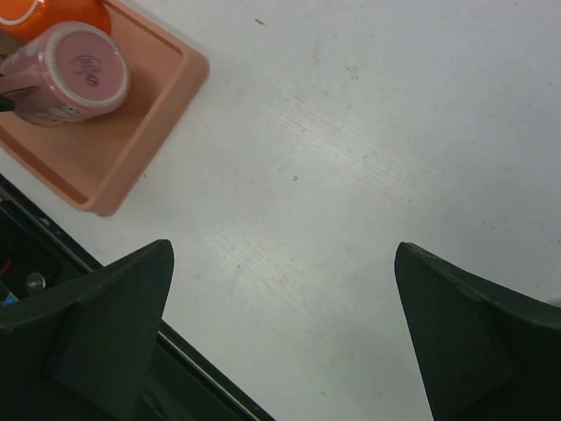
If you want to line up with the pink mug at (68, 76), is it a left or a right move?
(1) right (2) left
(2)

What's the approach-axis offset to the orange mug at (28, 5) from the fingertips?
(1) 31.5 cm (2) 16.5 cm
(1)

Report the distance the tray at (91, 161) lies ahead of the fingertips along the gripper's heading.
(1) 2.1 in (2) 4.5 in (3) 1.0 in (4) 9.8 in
(4)

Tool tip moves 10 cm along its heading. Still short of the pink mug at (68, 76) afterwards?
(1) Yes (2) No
(1)

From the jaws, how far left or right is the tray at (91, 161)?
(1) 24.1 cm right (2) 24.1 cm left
(2)

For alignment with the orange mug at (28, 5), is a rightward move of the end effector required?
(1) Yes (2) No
(2)

